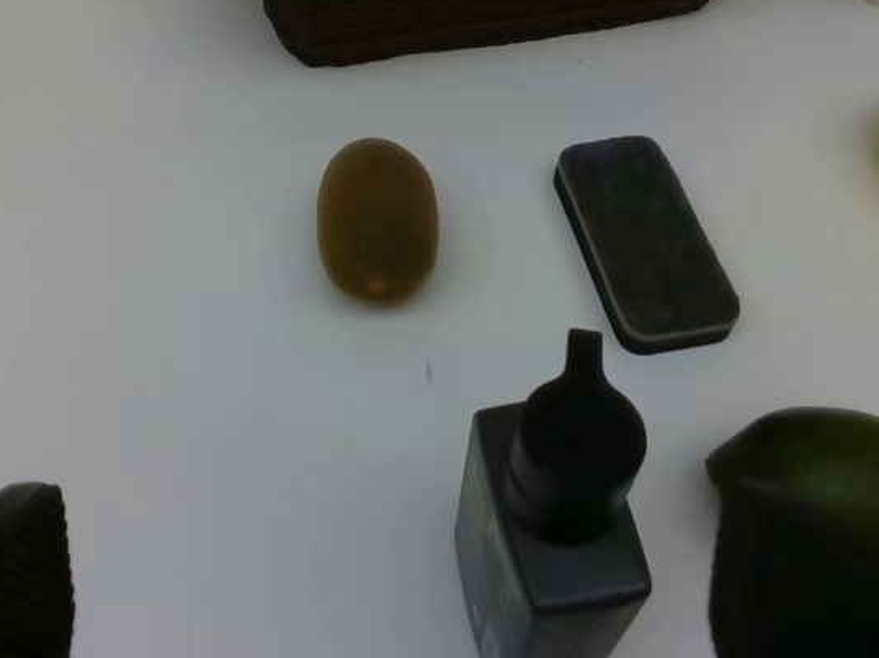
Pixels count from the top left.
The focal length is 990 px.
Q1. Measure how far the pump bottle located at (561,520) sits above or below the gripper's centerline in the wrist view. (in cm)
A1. Offset is 9.0 centimetres down.

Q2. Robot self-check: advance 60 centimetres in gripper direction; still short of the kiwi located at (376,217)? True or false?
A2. False.

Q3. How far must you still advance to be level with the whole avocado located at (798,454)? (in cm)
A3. 19.5 centimetres along the approach axis.

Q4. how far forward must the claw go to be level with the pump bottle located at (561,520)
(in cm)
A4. Approximately 11.7 centimetres.

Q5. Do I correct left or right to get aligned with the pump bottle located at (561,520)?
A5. The pump bottle located at (561,520)? right.

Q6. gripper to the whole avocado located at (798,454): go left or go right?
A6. I'd say right.

